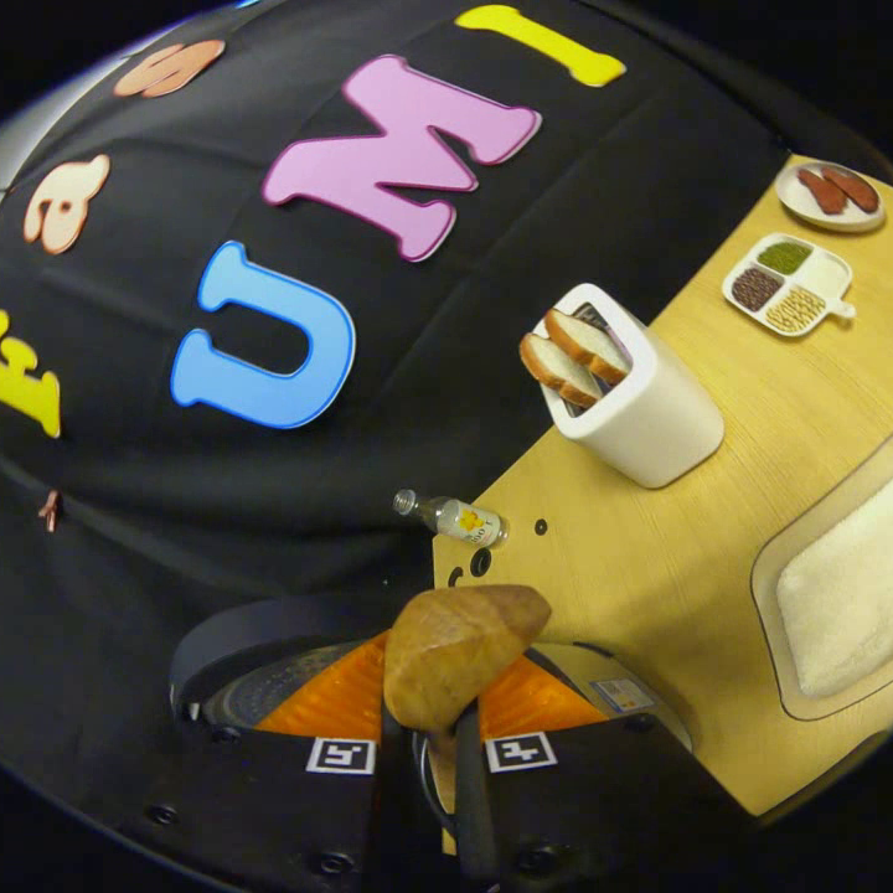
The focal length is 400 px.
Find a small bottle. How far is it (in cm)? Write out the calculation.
Position in the image: (450, 516)
Endpoints: (393, 499), (505, 534)
Size in the image = sqrt((505 - 393)^2 + (534 - 499)^2) = 117 px
True size: about 18.6 cm
Depth = focal length * true size / size in the image = 400 * 18.6 / 117 = 63.6 cm
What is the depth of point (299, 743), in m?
0.06
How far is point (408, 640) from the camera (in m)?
0.09
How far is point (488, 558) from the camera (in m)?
0.65
